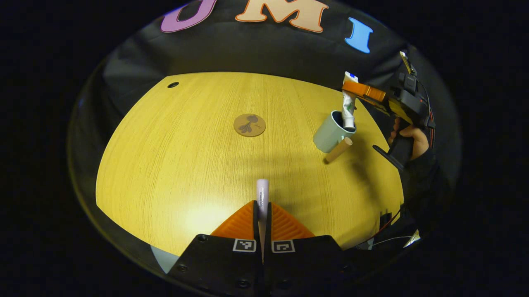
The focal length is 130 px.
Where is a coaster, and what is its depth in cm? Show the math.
Location: (249, 125)
Edges: (233, 125), (265, 125)
Size in pixels = 265 - 233 = 32 px
Physical size ≈ 8.6 cm
Depth = focal length * physical size / size in pixels = 130 * 8.6 / 32 = 34.9 cm
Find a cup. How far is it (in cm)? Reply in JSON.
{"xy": [332, 132], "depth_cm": 28.3}
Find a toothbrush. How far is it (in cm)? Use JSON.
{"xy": [262, 192], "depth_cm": 14.3}
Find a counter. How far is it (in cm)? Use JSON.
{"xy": [173, 165], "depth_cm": 24.4}
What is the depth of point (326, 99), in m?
0.539
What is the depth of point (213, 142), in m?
0.295
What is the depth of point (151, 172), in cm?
22.1
